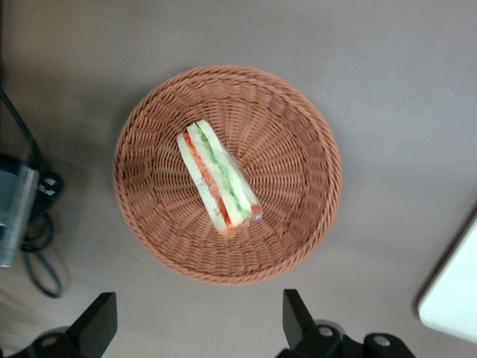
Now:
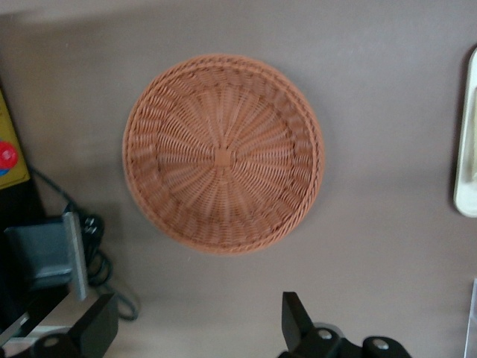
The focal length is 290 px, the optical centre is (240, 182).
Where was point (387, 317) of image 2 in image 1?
out of view
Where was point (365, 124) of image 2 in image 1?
[378, 205]
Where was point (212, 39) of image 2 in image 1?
[272, 52]
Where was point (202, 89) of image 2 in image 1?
[237, 100]
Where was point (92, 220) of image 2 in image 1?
[52, 181]
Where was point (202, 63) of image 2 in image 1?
[254, 79]
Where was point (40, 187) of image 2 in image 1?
[4, 119]
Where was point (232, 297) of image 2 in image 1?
[171, 312]
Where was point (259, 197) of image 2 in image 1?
[245, 231]
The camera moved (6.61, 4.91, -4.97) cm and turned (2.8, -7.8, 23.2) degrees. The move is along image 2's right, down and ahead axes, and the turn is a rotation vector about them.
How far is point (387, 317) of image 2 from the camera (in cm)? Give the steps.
Same point in image 1: out of view, so can't triangulate
Estimated depth ≈ 53.5 cm
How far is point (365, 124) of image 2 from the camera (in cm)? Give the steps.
Same point in image 1: (378, 205)
Lens distortion: small
Without the rotation = (378, 205) rotated by (-2.8, 7.8, -23.2) degrees = (430, 152)
Shift in x = 430 − 365 = 65 px
Pixels from centre = 430 − 240 = 190 px
Depth = (focal length × move right − pixels from centre × move ahead) ÷ shift = (290 × 6.61 − 190 × (-4.97)) ÷ 65 = (1916.9 − (-944.3)) ÷ 65 = 2861.2 ÷ 65 = 44.0 cm
